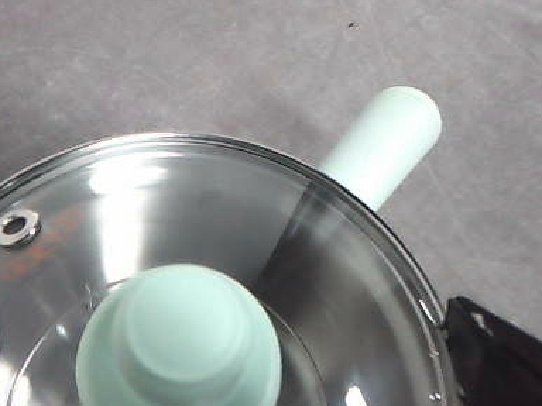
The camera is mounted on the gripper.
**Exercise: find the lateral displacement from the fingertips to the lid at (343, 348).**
Right 3.5 centimeters.

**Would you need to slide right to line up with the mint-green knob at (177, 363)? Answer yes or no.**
No.

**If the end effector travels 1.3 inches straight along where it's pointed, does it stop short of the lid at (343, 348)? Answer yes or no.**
Yes.

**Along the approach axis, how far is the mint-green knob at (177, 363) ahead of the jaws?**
0.6 centimeters.

